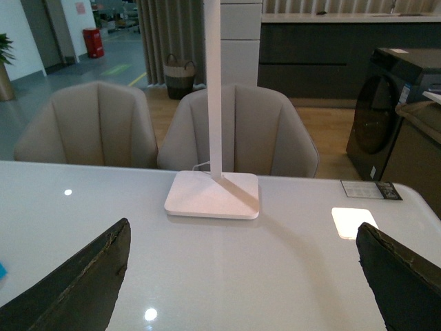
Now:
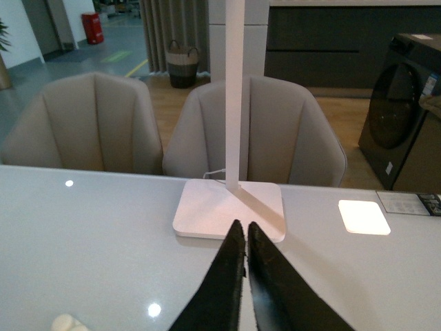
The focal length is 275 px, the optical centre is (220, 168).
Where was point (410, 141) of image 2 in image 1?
[389, 146]
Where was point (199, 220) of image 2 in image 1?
[186, 202]
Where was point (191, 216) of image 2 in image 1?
[180, 199]
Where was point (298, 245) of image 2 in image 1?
[270, 222]
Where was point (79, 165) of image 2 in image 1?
[83, 163]
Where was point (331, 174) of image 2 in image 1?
[305, 167]
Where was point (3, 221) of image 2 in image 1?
[19, 204]
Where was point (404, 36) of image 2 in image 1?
[382, 51]
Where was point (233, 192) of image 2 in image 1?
[217, 180]
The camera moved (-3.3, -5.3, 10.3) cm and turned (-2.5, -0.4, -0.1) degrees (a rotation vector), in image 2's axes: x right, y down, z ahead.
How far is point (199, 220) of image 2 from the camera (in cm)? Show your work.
Same point in image 1: (186, 202)
Lens distortion: small
With the camera's turn undone = (186, 202) rotated by (2.5, 0.4, 0.1) degrees = (188, 190)
Parallax in y = 190 − 220 = -30 px
Pixels from centre = 190 − 168 = 22 px
Depth = (focal length × move down − pixels from centre × move ahead) ÷ parallax = (275 × (-5.3) − 22 × 10.3) ÷ (-30) = (-1457.5 − 226.6) ÷ (-30) = -1684.1 ÷ (-30) = 56.1 cm
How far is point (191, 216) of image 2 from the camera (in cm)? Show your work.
Same point in image 1: (180, 199)
Lens distortion: small
With the camera's turn undone = (180, 199) rotated by (2.5, 0.4, 0.1) degrees = (182, 187)
Parallax in y = 187 − 216 = -29 px
Pixels from centre = 187 − 168 = 19 px
Depth = (focal length × move down − pixels from centre × move ahead) ÷ parallax = (275 × (-5.3) − 19 × 10.3) ÷ (-29) = (-1457.5 − 195.7) ÷ (-29) = -1653.2 ÷ (-29) = 57.0 cm
